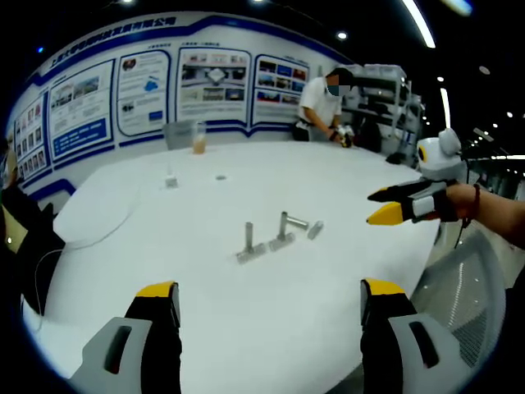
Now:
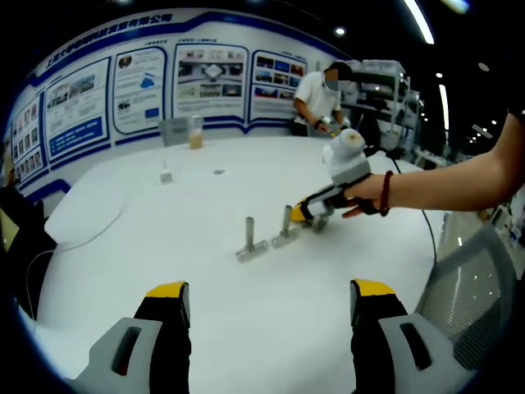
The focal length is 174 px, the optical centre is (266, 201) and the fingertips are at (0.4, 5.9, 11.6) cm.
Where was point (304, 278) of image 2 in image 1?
[299, 278]
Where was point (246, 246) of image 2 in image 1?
[245, 248]
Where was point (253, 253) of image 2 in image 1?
[252, 254]
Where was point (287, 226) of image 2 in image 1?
[283, 230]
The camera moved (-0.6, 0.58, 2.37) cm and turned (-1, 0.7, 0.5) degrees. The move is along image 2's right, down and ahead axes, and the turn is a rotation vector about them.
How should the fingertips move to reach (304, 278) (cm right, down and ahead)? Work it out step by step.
In image 1: (299, 278)
Lens distortion: small
Without the rotation = (299, 278) rotated by (1, -0.7, -0.5) degrees = (297, 274)
Shift in x = 297 - 304 = -7 px, too small to triangulate
Depth by eye ≈ 22.4 cm
Right of the camera ≈ 5.3 cm
Down from the camera ≈ 10.9 cm
From the fingertips = (right, down, depth) - fingertips = (5.3, 10.9, 22.4) - (0.4, 5.9, 11.6) = (4.9, 5.0, 10.8) cm
Between the fingers? no
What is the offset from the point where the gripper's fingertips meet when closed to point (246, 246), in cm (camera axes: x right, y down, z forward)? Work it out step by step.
In image 1: (245, 248)
Lens distortion: small
Without the rotation = (245, 248) rotated by (1, -0.7, -0.5) degrees = (243, 245)
Shift in x = 243 - 246 = -3 px, too small to triangulate
Depth by eye ≈ 26.4 cm
Right of the camera ≈ -3.2 cm
Down from the camera ≈ 7.1 cm
From the fingertips = (right, down, depth) - fingertips = (-3.2, 7.1, 26.4) - (0.4, 5.9, 11.6) = (-3.6, 1.2, 14.8) cm
Between the fingers? no
